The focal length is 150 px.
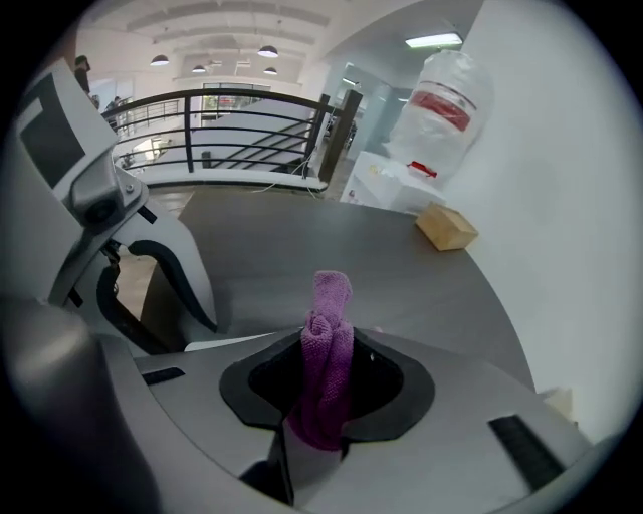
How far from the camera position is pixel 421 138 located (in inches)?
13.49

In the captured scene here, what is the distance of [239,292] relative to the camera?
0.15 m

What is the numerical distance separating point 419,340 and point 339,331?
6.24 inches

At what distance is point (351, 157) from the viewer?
3.70m

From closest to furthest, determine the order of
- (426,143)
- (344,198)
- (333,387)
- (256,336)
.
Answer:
(333,387), (256,336), (426,143), (344,198)

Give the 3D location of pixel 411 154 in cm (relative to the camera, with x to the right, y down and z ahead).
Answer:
(26.6, -32.1, 39.5)

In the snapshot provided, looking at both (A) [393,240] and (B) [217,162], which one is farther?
(B) [217,162]

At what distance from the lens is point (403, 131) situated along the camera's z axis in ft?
1.21

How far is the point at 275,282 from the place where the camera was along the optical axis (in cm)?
17.0

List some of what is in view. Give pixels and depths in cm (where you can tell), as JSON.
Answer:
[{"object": "bunched purple cloth", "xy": [327, 351], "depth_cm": 7.9}, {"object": "plastic bag", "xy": [437, 115]}]

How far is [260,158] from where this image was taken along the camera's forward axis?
201.1 cm

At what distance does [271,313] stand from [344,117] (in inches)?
78.23

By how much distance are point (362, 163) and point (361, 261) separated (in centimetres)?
46.9

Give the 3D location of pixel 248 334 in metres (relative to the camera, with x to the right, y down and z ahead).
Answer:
(-0.076, 0.077, 0.125)

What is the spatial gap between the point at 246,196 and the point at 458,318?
0.47 m

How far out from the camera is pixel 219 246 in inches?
6.86

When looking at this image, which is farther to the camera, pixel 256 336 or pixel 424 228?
pixel 424 228

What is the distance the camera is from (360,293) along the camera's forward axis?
196 mm
